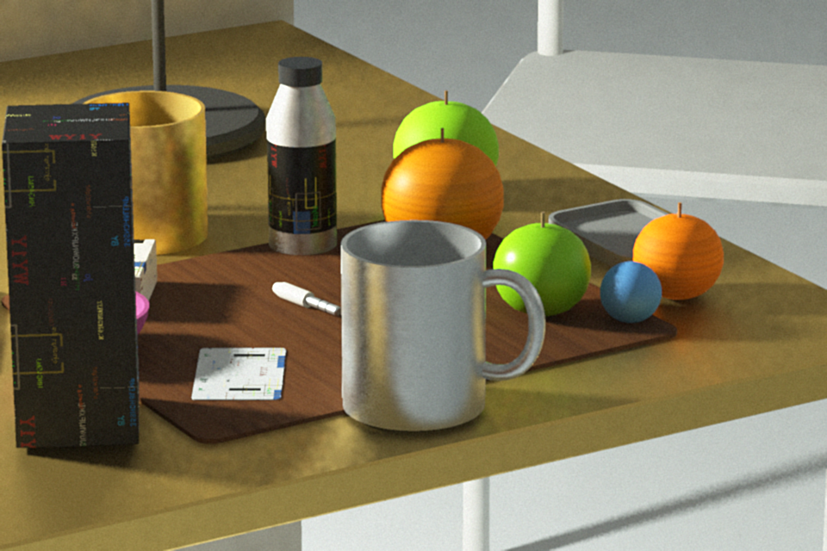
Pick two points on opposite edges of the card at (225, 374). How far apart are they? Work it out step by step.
Physical size ≈ 5.4 cm
Edge pixels: (195, 374), (282, 374)
Size in pixels = 282 − 195 = 87 px
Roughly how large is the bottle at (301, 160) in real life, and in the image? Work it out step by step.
Physical size ≈ 13.5 cm
Edge pixels: (301, 57), (301, 254)
Size in pixels = 254 − 57 = 197 px
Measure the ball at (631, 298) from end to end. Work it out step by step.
Physical size ≈ 3.9 cm
Edge pixels: (631, 261), (631, 322)
Size in pixels = 322 − 261 = 61 px
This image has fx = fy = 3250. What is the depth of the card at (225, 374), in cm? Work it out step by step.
Distance from the camera = focal length × physical size / size in pixels = 3250 × 5.4 / 87 = 201.7 cm
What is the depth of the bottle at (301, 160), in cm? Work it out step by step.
Distance from the camera = focal length × physical size / size in pixels = 3250 × 13.5 / 197 = 222.7 cm
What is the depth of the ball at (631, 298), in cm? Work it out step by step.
Distance from the camera = focal length × physical size / size in pixels = 3250 × 3.9 / 61 = 207.8 cm
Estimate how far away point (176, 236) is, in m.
2.24
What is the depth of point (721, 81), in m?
3.53
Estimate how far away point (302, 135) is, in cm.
219.9
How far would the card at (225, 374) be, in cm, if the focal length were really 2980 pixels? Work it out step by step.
Distance from the camera = focal length × physical size / size in pixels = 2980 × 5.4 / 87 = 185.0 cm
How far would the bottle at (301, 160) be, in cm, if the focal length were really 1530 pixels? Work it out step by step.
Distance from the camera = focal length × physical size / size in pixels = 1530 × 13.5 / 197 = 104.8 cm
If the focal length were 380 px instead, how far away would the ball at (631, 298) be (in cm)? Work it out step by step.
Distance from the camera = focal length × physical size / size in pixels = 380 × 3.9 / 61 = 24.3 cm
